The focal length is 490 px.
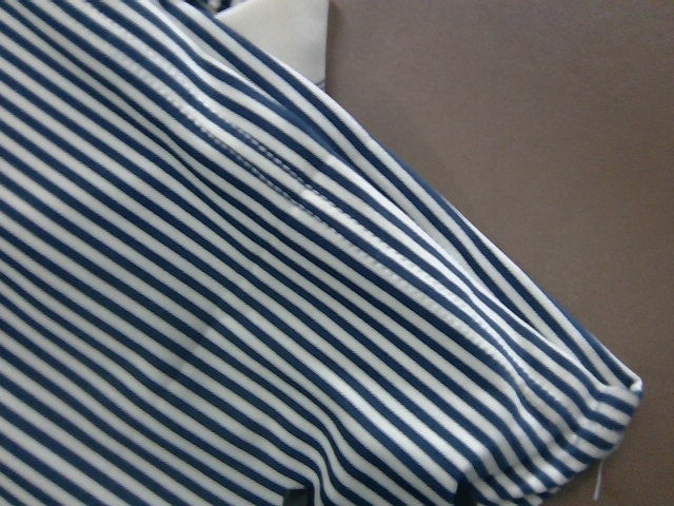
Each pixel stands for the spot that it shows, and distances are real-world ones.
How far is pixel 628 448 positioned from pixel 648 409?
0.014 m

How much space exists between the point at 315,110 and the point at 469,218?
6.1 cm

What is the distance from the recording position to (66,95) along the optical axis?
0.499 feet

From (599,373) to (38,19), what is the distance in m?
0.206

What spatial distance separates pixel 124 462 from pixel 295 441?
0.051 m

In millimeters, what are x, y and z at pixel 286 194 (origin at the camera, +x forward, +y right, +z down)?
(145, -15, -17)

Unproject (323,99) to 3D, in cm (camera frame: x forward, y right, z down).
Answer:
(15.1, -0.4, -4.7)

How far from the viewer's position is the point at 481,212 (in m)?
0.160

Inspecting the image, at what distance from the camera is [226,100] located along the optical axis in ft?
0.483

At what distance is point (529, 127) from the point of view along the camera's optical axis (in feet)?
0.535

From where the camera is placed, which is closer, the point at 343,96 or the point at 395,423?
the point at 395,423

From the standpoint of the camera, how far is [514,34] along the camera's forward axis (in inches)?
6.52

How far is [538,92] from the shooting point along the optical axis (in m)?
0.164

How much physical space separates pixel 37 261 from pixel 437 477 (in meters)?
0.134

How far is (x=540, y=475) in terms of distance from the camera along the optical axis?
0.144 meters

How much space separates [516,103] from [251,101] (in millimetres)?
88

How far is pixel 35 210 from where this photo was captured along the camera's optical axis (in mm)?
146

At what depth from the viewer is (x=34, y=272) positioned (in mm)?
147

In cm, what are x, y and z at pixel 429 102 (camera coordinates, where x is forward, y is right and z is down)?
(16.3, 3.0, -5.0)
